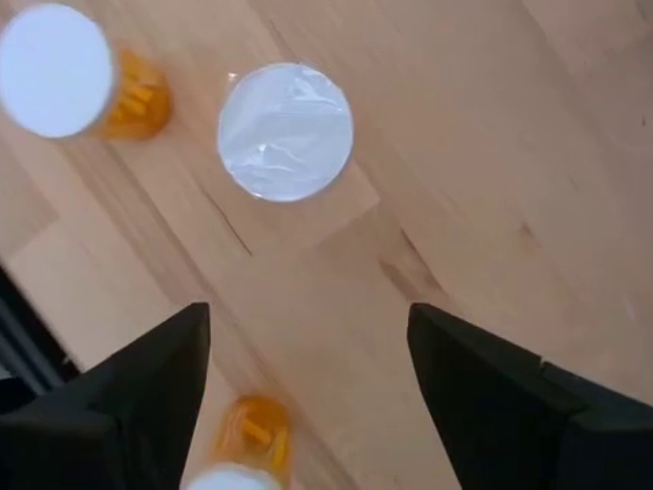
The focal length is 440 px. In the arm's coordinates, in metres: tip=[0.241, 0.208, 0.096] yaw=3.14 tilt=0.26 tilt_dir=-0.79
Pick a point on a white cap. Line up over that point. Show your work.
White cap: pixel (52, 49)
Going straight down, the gripper lands at: (339, 245)
Error right in the picture ≈ -0.096 m
Error up in the picture ≈ 0.077 m
Picture right, in the arm's axes = (cos(yaw), sin(yaw)) = (cos(3.14), sin(3.14)) = (-1.000, 0.002)
Picture up, in the arm's axes = (-sin(yaw), cos(yaw)) = (-0.002, -1.000)
Move = error right × picture right + error up × picture up = -0.096 × (-1.000, 0.002) + 0.077 × (-0.002, -1.000) = (0.096, -0.077) m
Goal = tip + move = (0.241, 0.208) + (0.096, -0.077) = (0.337, 0.131) m
Distance to move = √(0.096² + (-0.077)²) = 0.123 m
Already lined up (within 0.02 m)? 0.123 ≥ 0.02, so no
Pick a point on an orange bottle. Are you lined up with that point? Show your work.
Orange bottle: pixel (252, 448)
Going straight down, the gripper lands at: (339, 245)
Error right in the picture ≈ -0.034 m
Error up in the picture ≈ -0.084 m
Picture right, in the arm's axes = (cos(yaw), sin(yaw)) = (cos(3.14), sin(3.14)) = (-1.000, 0.002)
Picture up, in the arm's axes = (-sin(yaw), cos(yaw)) = (-0.002, -1.000)
Move = error right × picture right + error up × picture up = -0.034 × (-1.000, 0.002) + (-0.084) × (-0.002, -1.000) = (0.034, 0.084) m
Goal = tip + move = (0.241, 0.208) + (0.034, 0.084) = (0.275, 0.292) m
Distance to move = √(0.034² + 0.084²) = 0.091 m
Lined up (within 0.02 m)? 0.091 ≥ 0.02, so no
